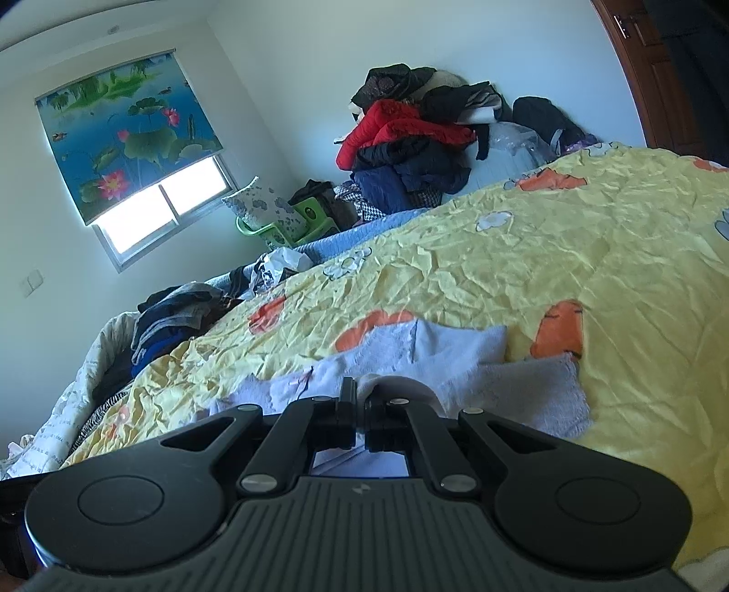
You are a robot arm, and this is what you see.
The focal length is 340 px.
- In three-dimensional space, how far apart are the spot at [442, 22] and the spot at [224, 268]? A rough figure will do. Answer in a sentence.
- I'd say 2.2 m.
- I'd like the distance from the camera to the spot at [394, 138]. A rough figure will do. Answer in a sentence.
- The depth is 1.4 m.
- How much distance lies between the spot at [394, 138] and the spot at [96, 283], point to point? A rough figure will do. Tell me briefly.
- Around 1.9 m, point to point.
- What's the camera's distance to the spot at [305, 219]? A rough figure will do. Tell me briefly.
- 2.4 m or so.
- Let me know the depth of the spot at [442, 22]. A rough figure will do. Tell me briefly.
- 1.4 m from the camera.
